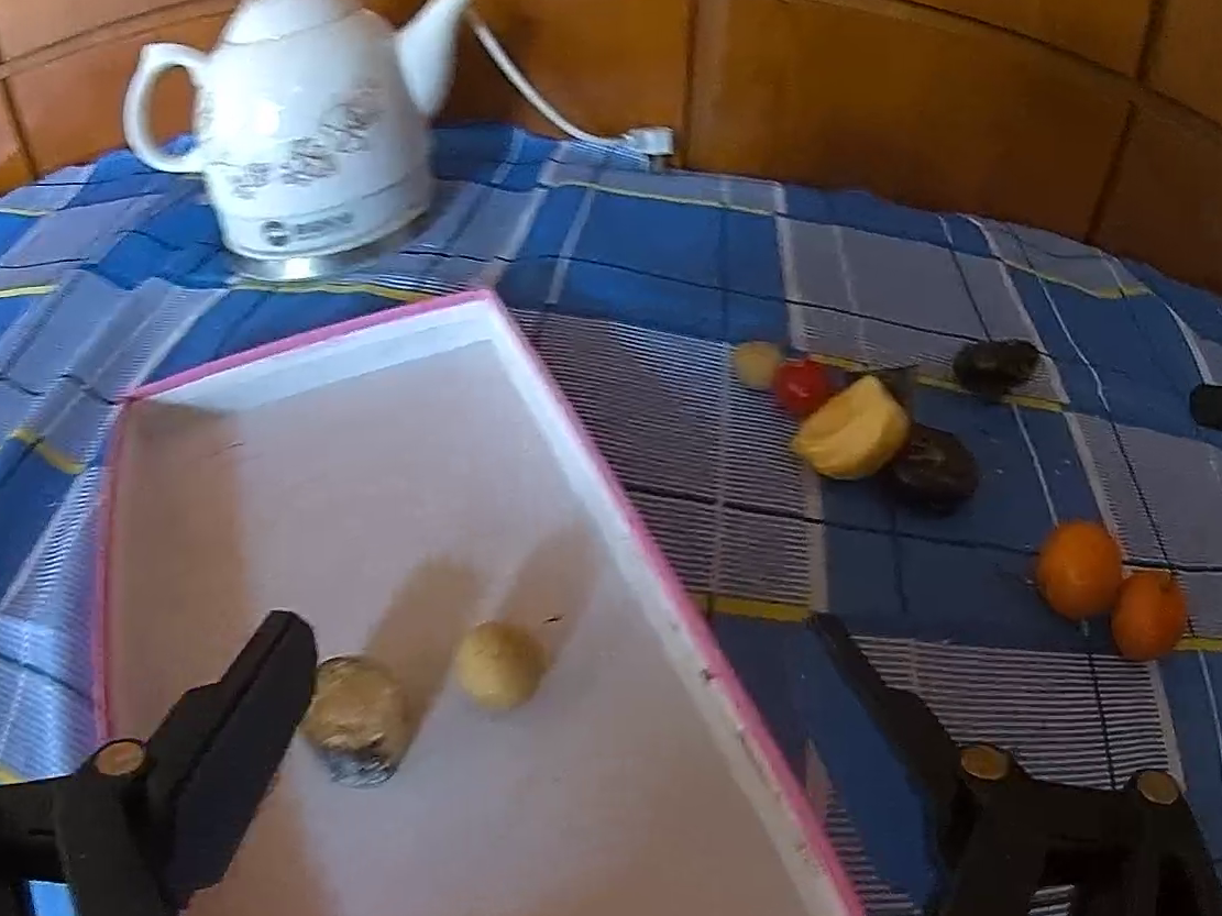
<question>Does the white flowered kettle at [314, 103] appear to the left or to the right of the white tray at [589, 873] in the frame?</question>
<answer>left</answer>
<question>relative to the camera, is the small yellow round fruit at [497, 660] farther or closer than the white flowered kettle at [314, 103]?</question>
<answer>closer</answer>
<question>In the robot's view, is the small yellow round fruit at [497, 660] narrower than 1 centimeter? Write 1 for yes and 0 for no.</question>
<answer>0</answer>
<question>Which is it for the white tray at [589, 873] to reach the white flowered kettle at [314, 103]: farther from the camera, or closer to it?</question>
<answer>farther</answer>
<question>The white tray at [589, 873] won't move. To reach it, does the white flowered kettle at [314, 103] go up or down in the image?</question>
<answer>down</answer>
